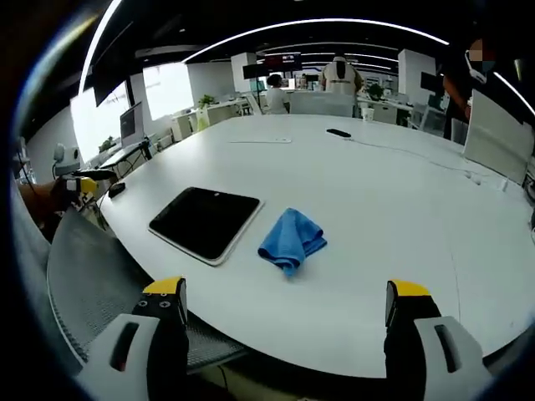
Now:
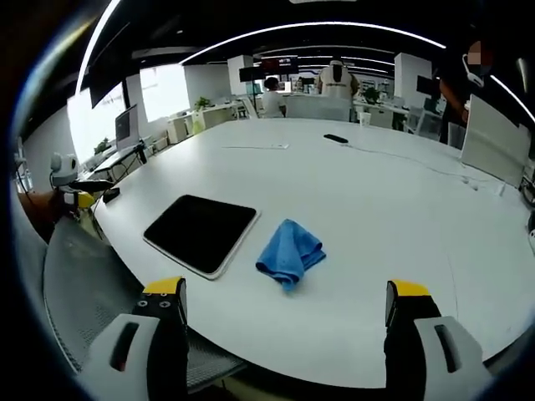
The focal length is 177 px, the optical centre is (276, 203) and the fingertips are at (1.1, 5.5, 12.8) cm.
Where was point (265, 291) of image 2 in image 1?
[266, 278]
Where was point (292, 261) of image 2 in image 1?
[293, 246]
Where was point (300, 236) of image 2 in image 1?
[302, 223]
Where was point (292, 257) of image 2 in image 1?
[293, 243]
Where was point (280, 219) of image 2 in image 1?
[283, 208]
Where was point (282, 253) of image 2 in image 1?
[283, 240]
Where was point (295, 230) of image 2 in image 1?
[297, 218]
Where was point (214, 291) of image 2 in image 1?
[216, 277]
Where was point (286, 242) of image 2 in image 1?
[288, 229]
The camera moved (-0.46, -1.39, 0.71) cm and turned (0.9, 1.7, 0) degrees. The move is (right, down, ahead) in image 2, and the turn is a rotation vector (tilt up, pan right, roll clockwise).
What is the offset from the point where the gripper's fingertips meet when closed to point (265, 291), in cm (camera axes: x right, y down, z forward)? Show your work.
Same point in image 1: (266, 278)
Lens distortion: too large to triangulate
Estimated depth ≈ 20.7 cm
Right of the camera ≈ -1.5 cm
Down from the camera ≈ 11.5 cm
From the fingertips = (right, down, depth) - fingertips = (-1.5, 11.5, 20.7) - (1.1, 5.5, 12.8) = (-2.6, 6.0, 7.9) cm
If I closed now, would that point be between the fingertips? no
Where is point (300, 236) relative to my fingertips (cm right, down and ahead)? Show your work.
Same point in image 1: (302, 223)
Lens distortion: small
Corrected for the turn = (302, 223) rotated by (-0.9, -1.7, 0) degrees = (297, 226)
Parallax in y = 226 - 236 = -10 px
Pixels from centre = 226 - 203 = 23 px
Depth = (focal length × move down - pixels from centre × move ahead) / parallax = (177 × (-1.39) - 23 × 0.71) / (-10) = (-246.03 - 16.33) / (-10) = -262.36 / (-10) = 26.2 cm
Right of the camera = (x - centre x) × depth / focal length = (300 - 276) × 26.2 / 177 = 3.6 cm
Down from the camera = (y - centre y) × depth / focal length = (236 - 203) × 26.2 / 177 = 4.9 cm
From the fingertips = (right, down, depth) - fingertips = (3.6, 4.9, 26.2) - (1.1, 5.5, 12.8) = (2.5, -0.6, 13.4) cm
If I closed now, would that point be between the fingertips? no
